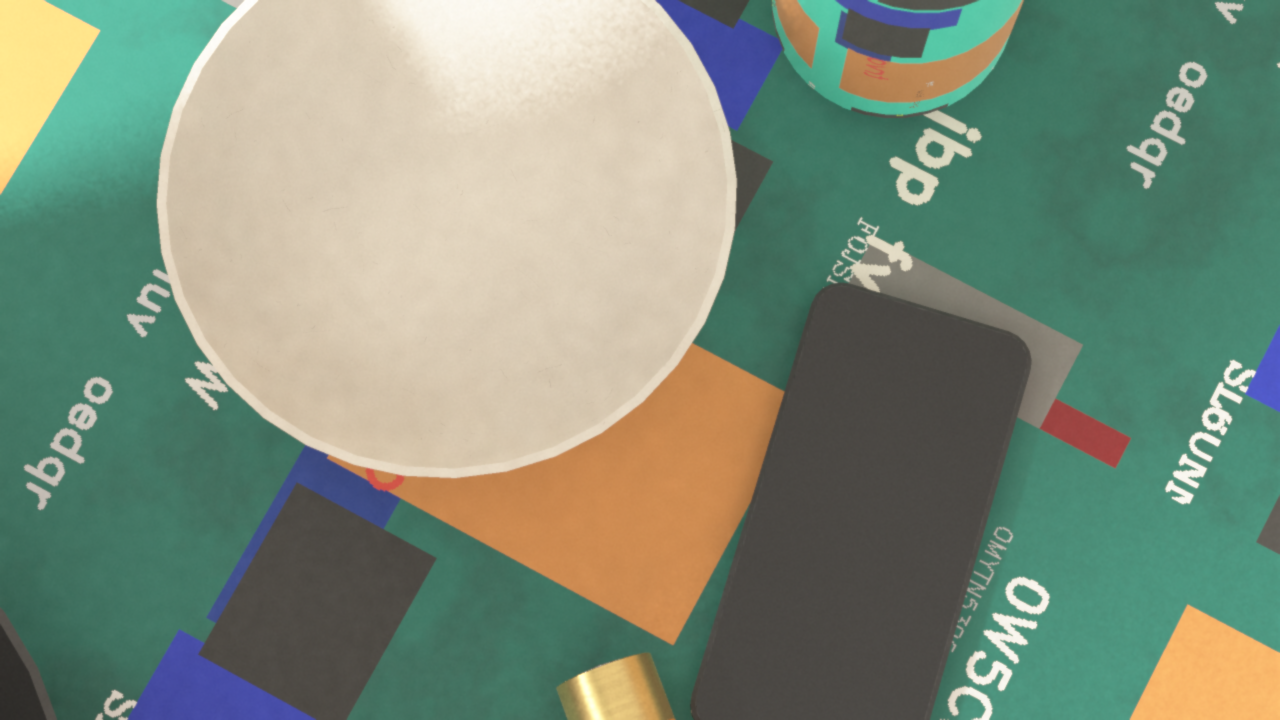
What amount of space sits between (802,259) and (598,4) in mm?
114

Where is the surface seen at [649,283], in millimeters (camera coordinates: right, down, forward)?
(3, -26, 953)

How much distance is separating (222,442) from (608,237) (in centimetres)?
14.9

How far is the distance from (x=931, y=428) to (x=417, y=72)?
0.704 ft

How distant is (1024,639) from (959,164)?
166 mm

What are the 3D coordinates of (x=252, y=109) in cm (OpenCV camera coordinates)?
(-13.0, -8.4, 95.4)

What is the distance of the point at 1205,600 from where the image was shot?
3.130ft

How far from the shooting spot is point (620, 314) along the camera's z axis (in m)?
0.957

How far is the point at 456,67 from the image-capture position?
979mm

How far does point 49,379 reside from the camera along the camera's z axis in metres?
0.970

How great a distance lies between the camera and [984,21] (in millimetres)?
900

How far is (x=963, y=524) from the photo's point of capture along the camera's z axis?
3.121 ft

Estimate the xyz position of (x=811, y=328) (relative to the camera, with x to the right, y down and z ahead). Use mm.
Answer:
(58, -11, 965)

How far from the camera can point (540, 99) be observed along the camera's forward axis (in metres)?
0.979

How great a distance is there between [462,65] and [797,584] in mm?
212

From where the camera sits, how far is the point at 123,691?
3.109ft

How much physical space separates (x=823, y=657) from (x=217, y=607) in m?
0.204

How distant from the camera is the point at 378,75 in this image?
97.6cm
